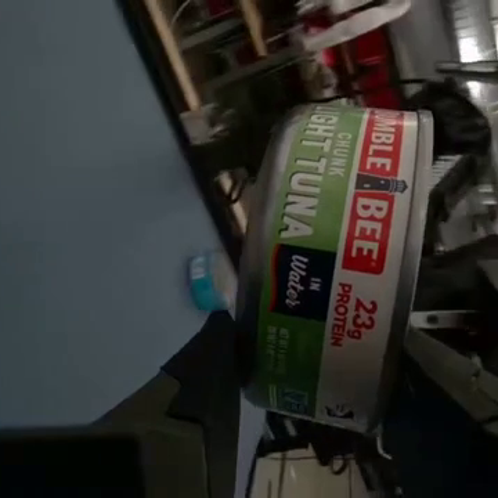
### What's the span of the green-labelled tuna tin along its longest direction (mm)? Reply in plain English.
The length of the green-labelled tuna tin is about 66 millimetres.

### Width of the green-labelled tuna tin please. I need it in mm. Reply in plain English.
From the image, the width of the green-labelled tuna tin is estimated at 32 millimetres.

### Please report the distance between the lens and the green-labelled tuna tin. I need it in mm. Reply in plain English.
The distance from the camera to the green-labelled tuna tin is 85 millimetres.

